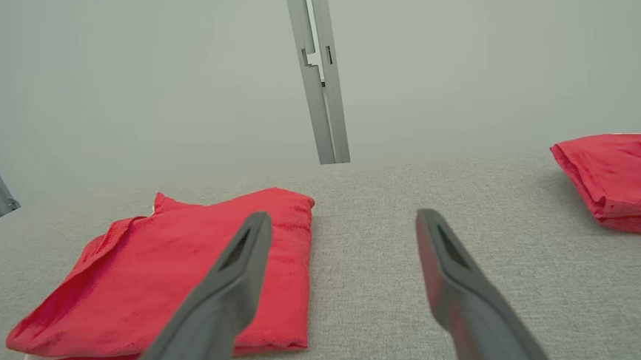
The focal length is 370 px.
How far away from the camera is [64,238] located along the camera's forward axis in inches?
18.01

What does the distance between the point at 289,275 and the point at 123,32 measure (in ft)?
2.664

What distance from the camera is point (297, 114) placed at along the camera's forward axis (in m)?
0.836

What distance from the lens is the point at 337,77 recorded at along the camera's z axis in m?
0.775

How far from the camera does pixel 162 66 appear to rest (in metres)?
0.855

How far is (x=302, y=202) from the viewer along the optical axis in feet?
1.154

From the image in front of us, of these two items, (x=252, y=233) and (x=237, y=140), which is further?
(x=237, y=140)

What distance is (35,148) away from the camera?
104.4 cm

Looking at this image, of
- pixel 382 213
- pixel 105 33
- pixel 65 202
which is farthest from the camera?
pixel 105 33

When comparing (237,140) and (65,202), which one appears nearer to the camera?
(65,202)

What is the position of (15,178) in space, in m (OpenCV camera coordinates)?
(-0.930, -0.005, 1.114)

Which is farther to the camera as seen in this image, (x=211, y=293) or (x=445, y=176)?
(x=445, y=176)

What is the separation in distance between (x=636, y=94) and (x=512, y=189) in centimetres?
52.8

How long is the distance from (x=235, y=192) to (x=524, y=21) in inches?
23.64

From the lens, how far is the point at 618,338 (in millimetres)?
208

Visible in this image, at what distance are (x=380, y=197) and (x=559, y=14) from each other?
21.26 inches

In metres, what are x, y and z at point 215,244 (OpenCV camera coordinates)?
(-0.089, 0.055, 0.312)

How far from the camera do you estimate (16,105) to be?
99.1cm

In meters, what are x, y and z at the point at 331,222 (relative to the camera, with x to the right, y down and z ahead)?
(0.013, 0.043, 0.369)

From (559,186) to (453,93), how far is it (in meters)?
0.416

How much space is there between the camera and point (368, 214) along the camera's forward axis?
374 mm

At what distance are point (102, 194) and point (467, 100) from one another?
0.688 meters

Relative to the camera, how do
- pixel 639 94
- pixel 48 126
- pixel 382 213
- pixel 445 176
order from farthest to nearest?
pixel 48 126 > pixel 639 94 > pixel 445 176 > pixel 382 213
